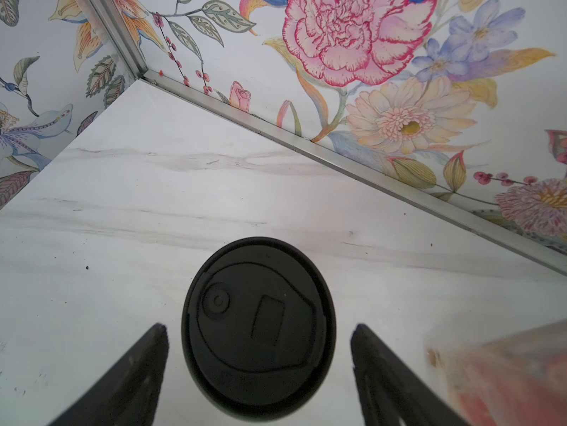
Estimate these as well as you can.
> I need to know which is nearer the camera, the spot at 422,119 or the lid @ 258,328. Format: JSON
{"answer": "lid @ 258,328"}
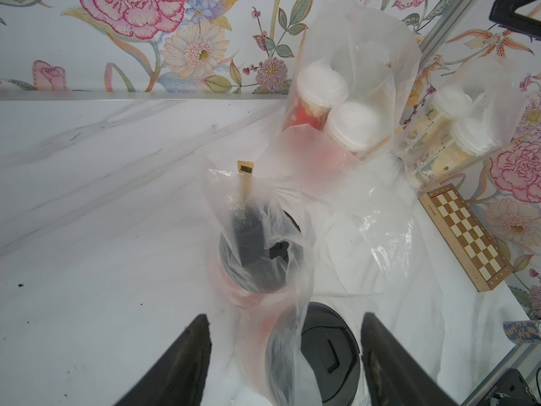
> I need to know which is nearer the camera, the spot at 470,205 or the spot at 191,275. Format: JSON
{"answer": "spot at 191,275"}
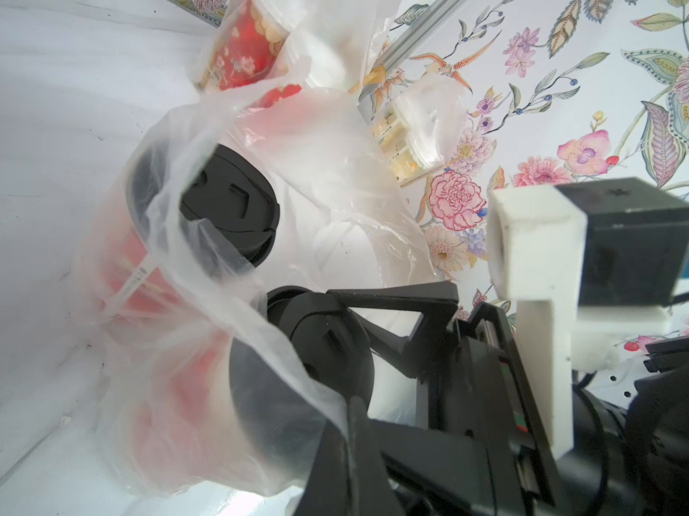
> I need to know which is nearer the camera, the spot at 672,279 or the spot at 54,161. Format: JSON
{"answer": "spot at 672,279"}
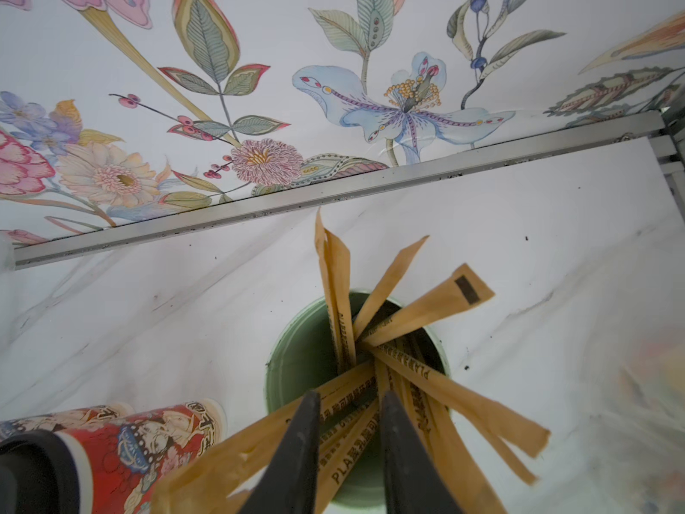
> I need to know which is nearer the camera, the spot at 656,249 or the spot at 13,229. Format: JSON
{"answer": "spot at 656,249"}
